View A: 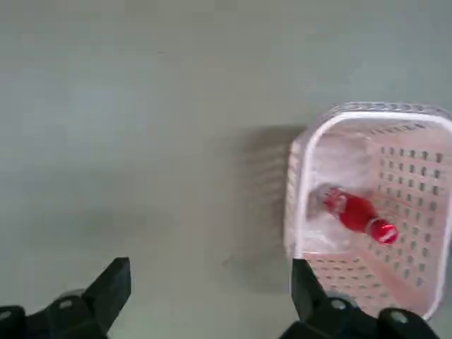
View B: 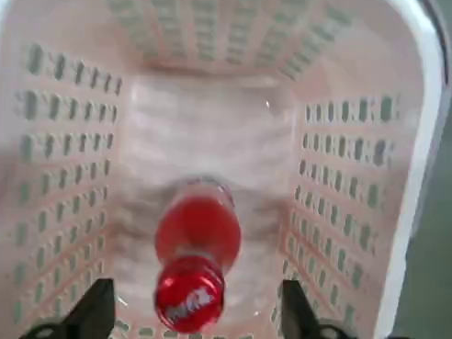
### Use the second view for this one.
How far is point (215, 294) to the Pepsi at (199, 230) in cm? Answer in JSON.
{"value_cm": 5.3}

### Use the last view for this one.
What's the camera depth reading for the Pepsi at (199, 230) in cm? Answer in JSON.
{"value_cm": 18.6}

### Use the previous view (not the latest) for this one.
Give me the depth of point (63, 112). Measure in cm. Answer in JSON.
{"value_cm": 47.9}

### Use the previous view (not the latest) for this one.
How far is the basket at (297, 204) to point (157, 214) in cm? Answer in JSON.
{"value_cm": 27.8}

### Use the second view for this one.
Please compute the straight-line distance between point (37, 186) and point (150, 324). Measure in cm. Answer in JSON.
{"value_cm": 18.2}

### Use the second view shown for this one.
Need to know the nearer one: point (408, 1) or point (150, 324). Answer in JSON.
{"value": "point (408, 1)"}

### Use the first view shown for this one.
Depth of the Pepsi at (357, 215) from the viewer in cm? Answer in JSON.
{"value_cm": 36.9}

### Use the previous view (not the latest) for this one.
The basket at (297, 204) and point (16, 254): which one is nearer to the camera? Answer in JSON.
{"value": "basket at (297, 204)"}

